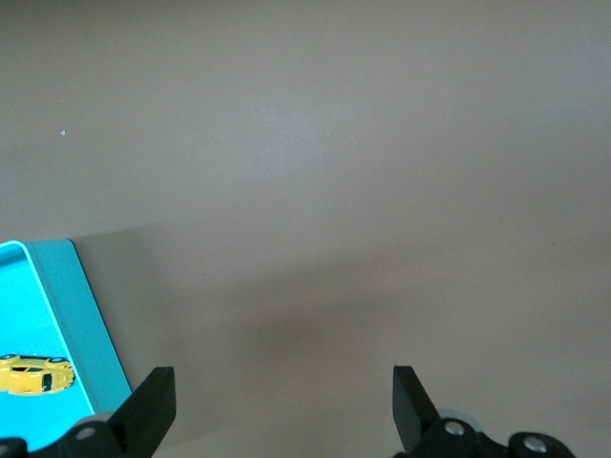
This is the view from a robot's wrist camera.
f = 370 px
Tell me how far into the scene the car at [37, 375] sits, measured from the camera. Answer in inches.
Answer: 19.8 inches.
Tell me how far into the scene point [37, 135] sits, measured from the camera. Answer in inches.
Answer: 19.9 inches.
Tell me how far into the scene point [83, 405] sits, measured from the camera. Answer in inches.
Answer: 21.8 inches.
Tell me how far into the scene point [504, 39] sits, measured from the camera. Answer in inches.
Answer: 20.1 inches.
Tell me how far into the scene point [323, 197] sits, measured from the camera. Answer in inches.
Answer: 20.8 inches.
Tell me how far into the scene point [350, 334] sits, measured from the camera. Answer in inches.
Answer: 21.9 inches.
